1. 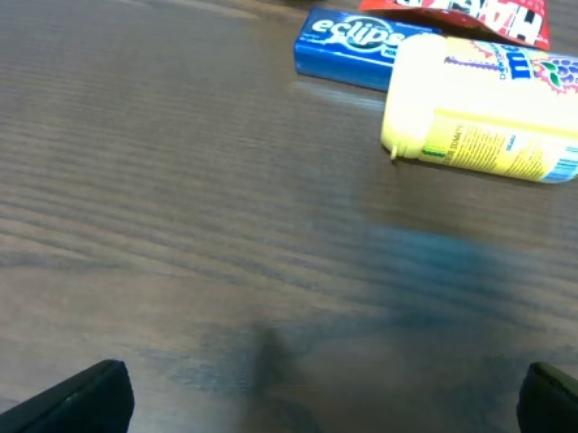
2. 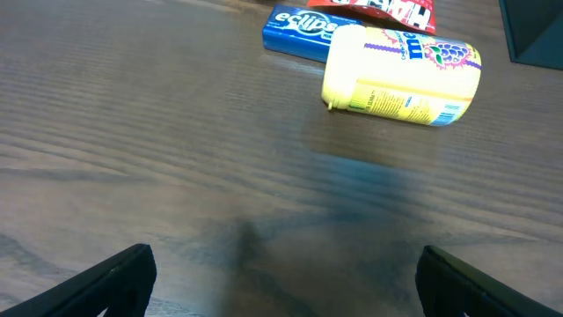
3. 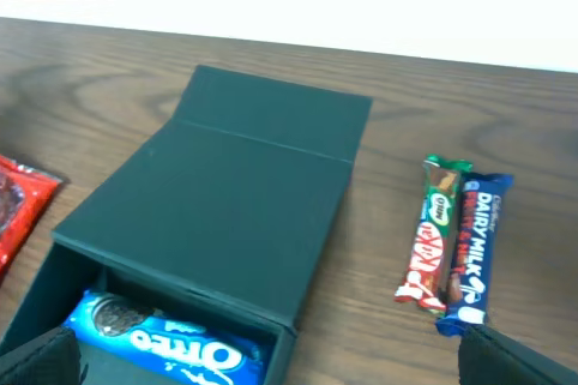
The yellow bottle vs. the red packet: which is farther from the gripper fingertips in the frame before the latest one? the red packet
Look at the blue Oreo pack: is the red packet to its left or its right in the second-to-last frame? right
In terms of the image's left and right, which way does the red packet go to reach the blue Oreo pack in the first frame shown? left
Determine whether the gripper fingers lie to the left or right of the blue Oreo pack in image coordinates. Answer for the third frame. right
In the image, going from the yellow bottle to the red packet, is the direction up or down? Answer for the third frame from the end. up
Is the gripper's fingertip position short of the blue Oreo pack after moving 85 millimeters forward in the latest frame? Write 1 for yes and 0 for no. 1
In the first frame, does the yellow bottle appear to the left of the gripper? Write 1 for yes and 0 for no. 0
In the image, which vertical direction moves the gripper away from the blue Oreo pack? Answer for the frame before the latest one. down
